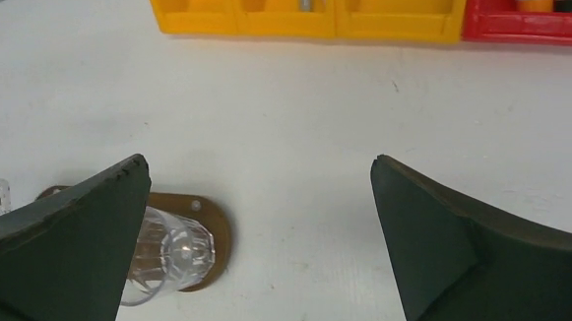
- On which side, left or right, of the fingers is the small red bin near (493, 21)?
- right
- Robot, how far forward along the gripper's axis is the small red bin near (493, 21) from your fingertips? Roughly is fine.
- 20 centimeters
